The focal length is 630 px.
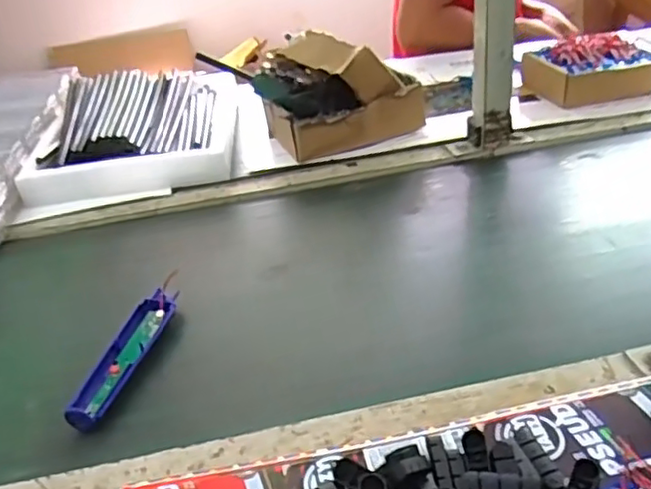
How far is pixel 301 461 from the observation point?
455mm

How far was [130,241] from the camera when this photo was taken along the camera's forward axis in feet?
2.60

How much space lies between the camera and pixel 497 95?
845 mm

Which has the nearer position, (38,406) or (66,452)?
(66,452)

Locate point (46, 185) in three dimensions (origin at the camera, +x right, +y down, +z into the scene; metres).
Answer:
(-0.387, -0.082, 0.872)

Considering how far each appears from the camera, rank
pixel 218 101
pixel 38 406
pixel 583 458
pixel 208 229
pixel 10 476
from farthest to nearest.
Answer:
pixel 218 101 > pixel 208 229 > pixel 38 406 > pixel 10 476 > pixel 583 458

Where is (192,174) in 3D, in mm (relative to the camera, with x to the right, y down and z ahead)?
(-183, -97, 868)

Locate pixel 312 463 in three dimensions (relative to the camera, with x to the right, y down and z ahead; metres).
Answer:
(-0.009, 0.158, 0.453)

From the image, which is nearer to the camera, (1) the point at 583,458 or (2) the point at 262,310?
(1) the point at 583,458

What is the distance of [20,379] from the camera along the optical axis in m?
0.60

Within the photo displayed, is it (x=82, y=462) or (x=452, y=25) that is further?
(x=452, y=25)

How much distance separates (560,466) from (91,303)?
1.691 ft

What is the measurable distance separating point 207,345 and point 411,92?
1.491 feet

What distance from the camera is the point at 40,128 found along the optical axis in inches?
39.40

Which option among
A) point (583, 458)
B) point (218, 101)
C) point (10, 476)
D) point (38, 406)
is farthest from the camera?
point (218, 101)

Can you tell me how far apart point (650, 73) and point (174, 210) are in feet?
2.50

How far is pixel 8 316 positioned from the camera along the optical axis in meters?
0.68

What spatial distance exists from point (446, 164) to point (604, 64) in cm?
31.5

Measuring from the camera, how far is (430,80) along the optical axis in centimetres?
111.1

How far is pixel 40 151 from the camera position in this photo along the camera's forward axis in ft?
3.00

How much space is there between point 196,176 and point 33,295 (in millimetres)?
267

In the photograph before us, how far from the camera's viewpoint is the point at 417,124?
3.022 feet

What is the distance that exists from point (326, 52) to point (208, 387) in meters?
0.51
